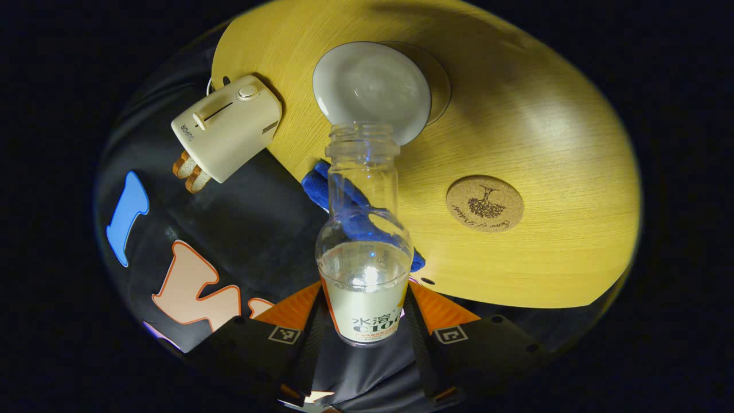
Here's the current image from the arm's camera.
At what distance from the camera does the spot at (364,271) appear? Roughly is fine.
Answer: 0.09 m.
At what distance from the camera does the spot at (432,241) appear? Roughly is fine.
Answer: 0.32 m.
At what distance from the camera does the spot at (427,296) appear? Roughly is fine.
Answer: 0.11 m.
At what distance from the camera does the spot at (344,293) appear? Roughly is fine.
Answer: 0.09 m.
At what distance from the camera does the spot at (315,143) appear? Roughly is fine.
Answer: 0.27 m.
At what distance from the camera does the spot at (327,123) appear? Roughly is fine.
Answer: 0.21 m.
